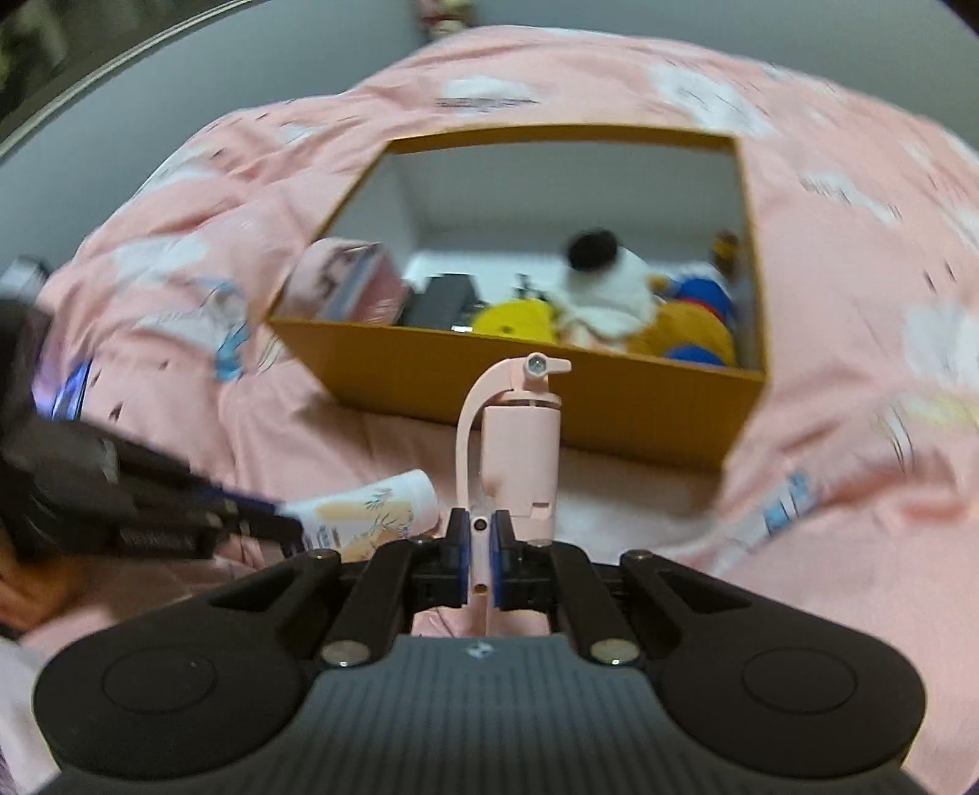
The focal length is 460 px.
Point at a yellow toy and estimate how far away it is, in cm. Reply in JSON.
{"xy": [514, 318], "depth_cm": 26.8}
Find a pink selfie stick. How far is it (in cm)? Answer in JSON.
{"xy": [521, 441], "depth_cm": 15.9}
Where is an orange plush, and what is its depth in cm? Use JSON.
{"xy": [692, 331], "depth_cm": 22.7}
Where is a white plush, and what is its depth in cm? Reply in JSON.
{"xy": [606, 288], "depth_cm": 25.5}
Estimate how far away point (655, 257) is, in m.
0.355
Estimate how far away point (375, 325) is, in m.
0.244
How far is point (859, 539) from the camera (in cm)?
14.9
